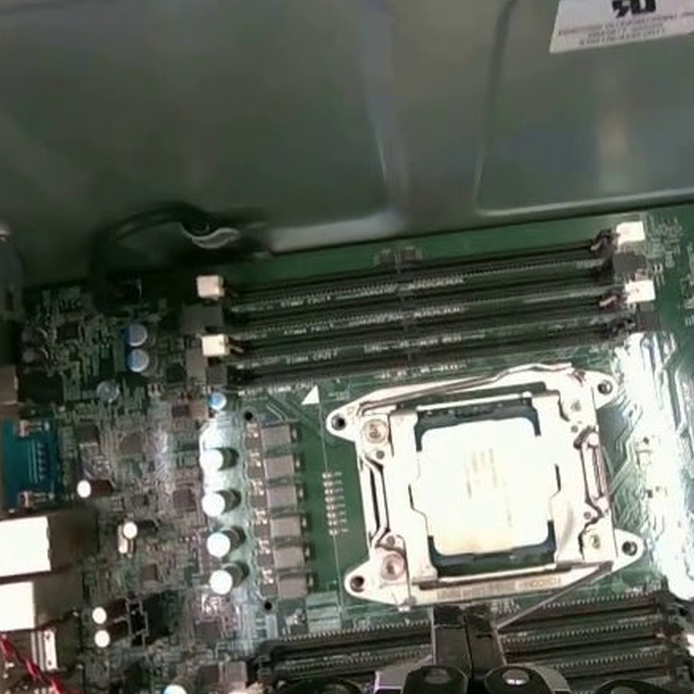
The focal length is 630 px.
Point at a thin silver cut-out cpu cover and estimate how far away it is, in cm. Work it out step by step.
Location: (375, 469)
Edge pixels: (363, 511), (607, 470)
Size in the image = √((607 - 363)² + (511 - 470)²) = 247 px
True size ≈ 8.4 cm
Depth = focal length × true size / size in the image = 630 × 8.4 / 247 = 21.4 cm
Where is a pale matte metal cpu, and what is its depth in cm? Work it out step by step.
Location: (483, 489)
Edge pixels: (362, 507), (605, 467)
Size in the image = √((605 - 362)² + (507 - 467)²) = 246 px
True size ≈ 8.4 cm
Depth = focal length × true size / size in the image = 630 × 8.4 / 246 = 21.5 cm
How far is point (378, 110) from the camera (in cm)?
14.8
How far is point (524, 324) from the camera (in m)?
0.223
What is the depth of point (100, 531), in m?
0.220
